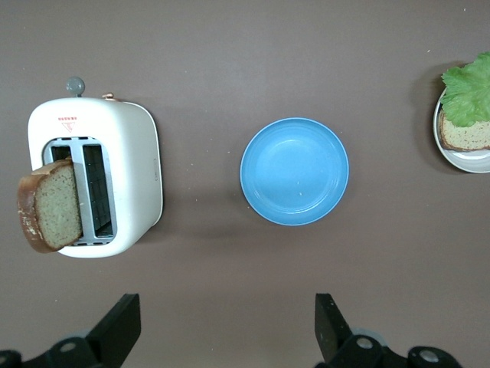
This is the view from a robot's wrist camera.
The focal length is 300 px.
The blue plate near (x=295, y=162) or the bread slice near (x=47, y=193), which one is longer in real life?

blue plate

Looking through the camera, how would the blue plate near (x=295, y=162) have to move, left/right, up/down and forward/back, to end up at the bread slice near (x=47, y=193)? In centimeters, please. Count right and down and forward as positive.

[-32.6, 5.3, -20.4]

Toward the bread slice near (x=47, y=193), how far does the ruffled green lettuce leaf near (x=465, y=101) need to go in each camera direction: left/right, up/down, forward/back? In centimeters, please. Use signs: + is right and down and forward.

[-61.3, 15.5, -15.7]

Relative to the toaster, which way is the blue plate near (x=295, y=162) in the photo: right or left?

right

